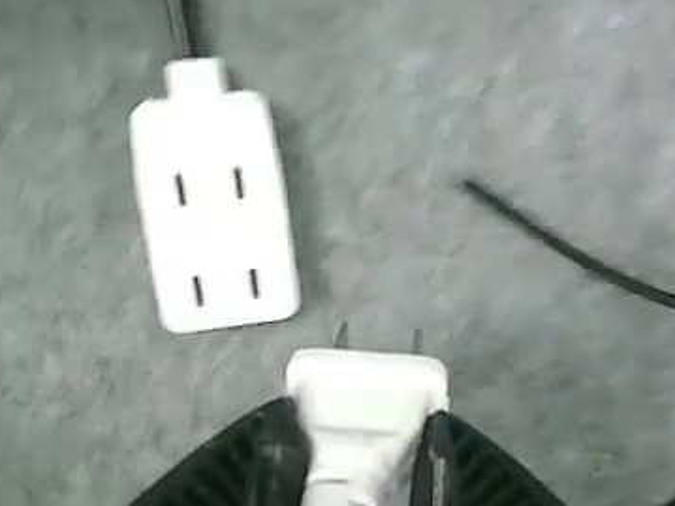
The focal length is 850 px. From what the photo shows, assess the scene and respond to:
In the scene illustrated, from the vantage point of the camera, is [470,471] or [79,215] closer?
[470,471]

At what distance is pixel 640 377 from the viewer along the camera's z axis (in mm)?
223

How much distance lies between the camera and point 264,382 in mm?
211

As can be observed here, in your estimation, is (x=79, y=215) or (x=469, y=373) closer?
(x=79, y=215)

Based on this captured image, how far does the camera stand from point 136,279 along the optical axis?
202 mm

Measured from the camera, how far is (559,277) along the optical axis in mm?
214

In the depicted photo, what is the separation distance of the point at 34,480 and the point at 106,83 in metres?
0.10

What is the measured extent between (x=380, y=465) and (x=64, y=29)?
0.12 m

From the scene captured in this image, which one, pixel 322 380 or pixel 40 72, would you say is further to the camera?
pixel 40 72

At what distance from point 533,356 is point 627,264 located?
3.4 centimetres

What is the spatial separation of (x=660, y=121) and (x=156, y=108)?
121 mm

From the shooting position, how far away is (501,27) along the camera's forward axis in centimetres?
19.9

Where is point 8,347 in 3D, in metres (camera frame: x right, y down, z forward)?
(-0.075, 0.022, 0.202)

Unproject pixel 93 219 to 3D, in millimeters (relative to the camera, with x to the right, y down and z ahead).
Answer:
(-55, -7, 198)

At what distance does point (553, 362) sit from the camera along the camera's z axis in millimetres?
220

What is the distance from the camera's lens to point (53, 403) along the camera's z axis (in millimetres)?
206

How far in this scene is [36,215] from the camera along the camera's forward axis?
196 millimetres
